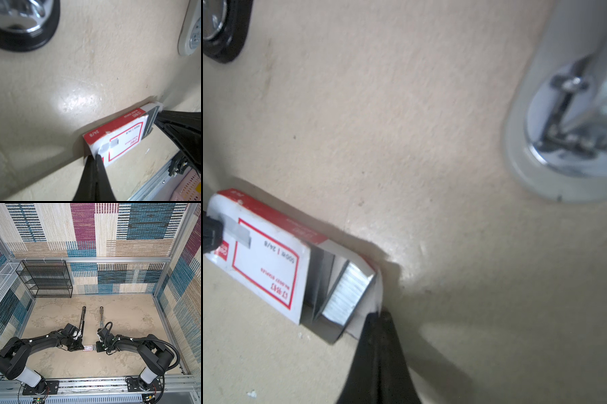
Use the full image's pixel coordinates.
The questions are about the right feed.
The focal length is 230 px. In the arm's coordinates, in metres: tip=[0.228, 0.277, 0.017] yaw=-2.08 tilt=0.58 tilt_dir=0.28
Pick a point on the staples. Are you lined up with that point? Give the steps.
Staples: at (347, 294)
Where the gripper would land: (380, 322)
Offset right in the image ~ -0.012 m
Offset up in the image ~ 0.013 m
Image right, in the arm's axes = (cos(yaw), sin(yaw)) = (cos(-2.08), sin(-2.08)) = (-0.487, -0.873)
Image up, in the arm's axes = (-sin(yaw), cos(yaw)) = (0.873, -0.487)
Move = offset right * image right + offset up * image up = -0.012 * (-0.487, -0.873) + 0.013 * (0.873, -0.487) = (0.017, 0.004) m
Goal = tip + move = (0.228, 0.277) + (0.017, 0.004) = (0.245, 0.281) m
Length of the move = sqrt(0.017**2 + 0.004**2) = 0.017 m
Lined up (within 0.02 m)? 0.017 < 0.02, so yes
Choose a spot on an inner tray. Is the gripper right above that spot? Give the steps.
Inner tray: at (333, 332)
Where the gripper would land: (380, 322)
Offset right in the image ~ -0.019 m
Offset up in the image ~ -0.005 m
Image right, in the arm's axes = (cos(yaw), sin(yaw)) = (cos(-2.08), sin(-2.08)) = (-0.487, -0.873)
Image up, in the arm's axes = (-sin(yaw), cos(yaw)) = (0.873, -0.487)
Move = offset right * image right + offset up * image up = -0.019 * (-0.487, -0.873) + (-0.005) * (0.873, -0.487) = (0.005, 0.019) m
Goal = tip + move = (0.228, 0.277) + (0.005, 0.019) = (0.233, 0.296) m
Length of the move = sqrt(0.005**2 + 0.019**2) = 0.01965 m
Lined up (within 0.02 m)? 0.01965 < 0.02, so yes
